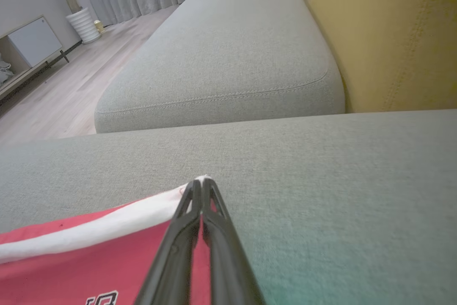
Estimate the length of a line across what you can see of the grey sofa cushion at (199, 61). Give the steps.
True size ≈ 49.4 cm
Endpoints: (123, 68), (330, 51)
Size in pixels = √((330 - 123)² + (68 - 51)²) = 208 px
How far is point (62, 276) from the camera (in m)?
0.159
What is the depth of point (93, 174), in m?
0.263
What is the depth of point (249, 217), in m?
0.164
